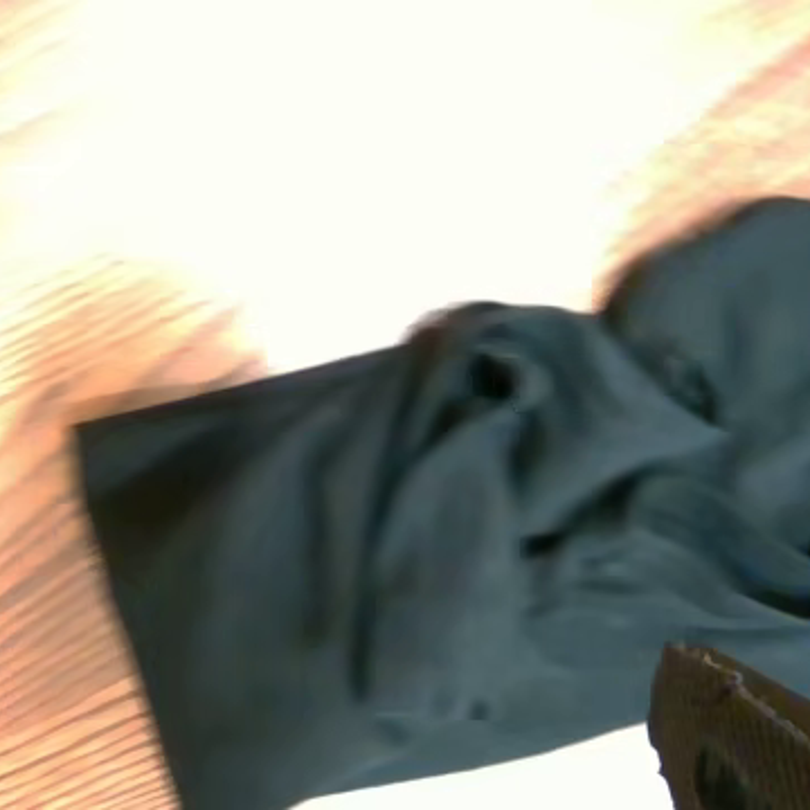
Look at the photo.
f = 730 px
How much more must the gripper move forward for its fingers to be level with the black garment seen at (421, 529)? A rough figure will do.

Looks like 13 centimeters.

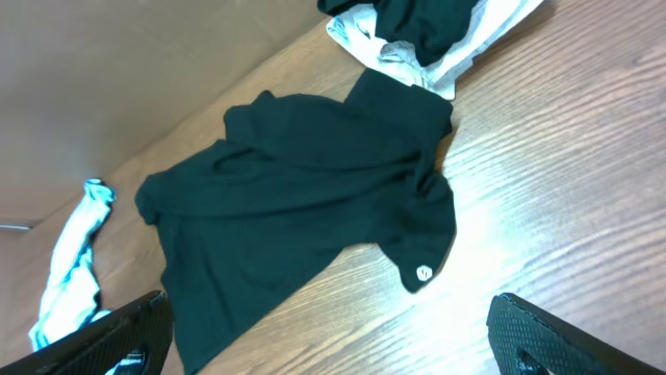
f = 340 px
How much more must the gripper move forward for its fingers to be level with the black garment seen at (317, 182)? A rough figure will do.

Looks like 42 centimeters.

